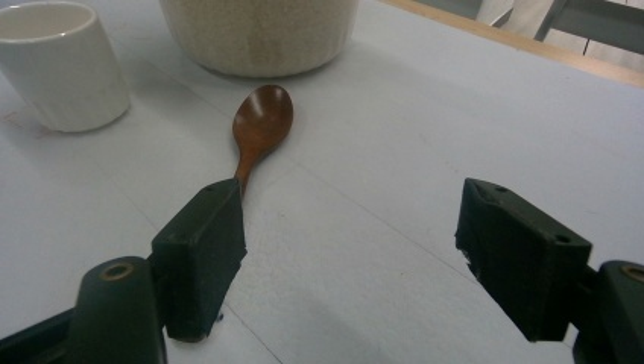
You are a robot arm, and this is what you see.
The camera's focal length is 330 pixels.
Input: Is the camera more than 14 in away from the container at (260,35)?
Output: No.
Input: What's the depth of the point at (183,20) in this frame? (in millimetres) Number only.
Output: 250
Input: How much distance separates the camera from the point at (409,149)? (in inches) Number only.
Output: 9.4
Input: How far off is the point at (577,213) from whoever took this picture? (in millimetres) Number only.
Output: 208
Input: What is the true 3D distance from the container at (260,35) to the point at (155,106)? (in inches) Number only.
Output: 3.9
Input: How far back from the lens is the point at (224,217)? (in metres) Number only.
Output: 0.082
